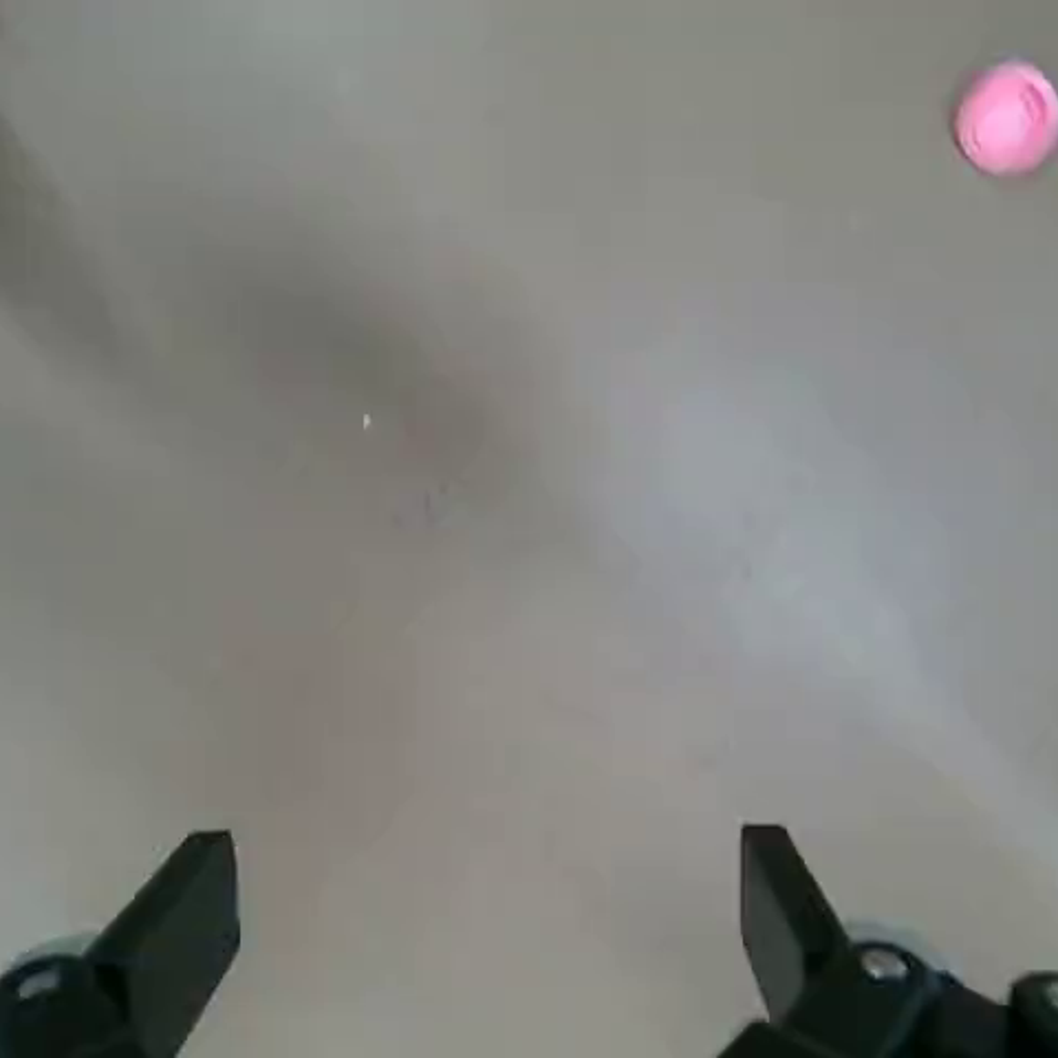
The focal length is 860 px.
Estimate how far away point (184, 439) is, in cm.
41.8
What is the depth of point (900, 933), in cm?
45.5
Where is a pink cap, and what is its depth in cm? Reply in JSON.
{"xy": [1006, 115], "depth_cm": 38.0}
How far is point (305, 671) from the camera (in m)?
0.438
